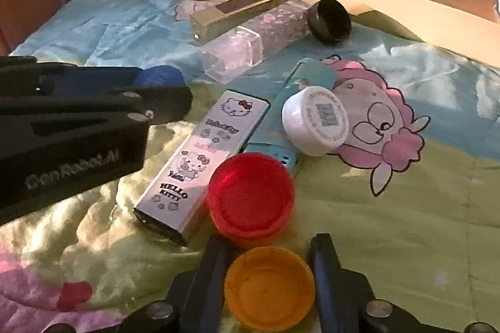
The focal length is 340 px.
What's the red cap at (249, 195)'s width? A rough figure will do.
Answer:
3 centimeters
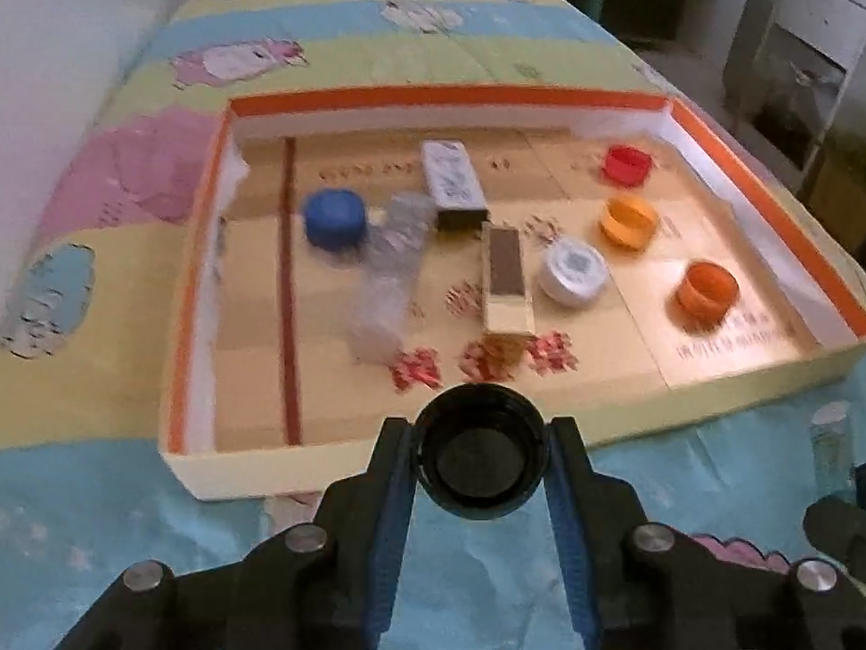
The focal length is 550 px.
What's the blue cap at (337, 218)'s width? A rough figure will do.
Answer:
3 centimeters
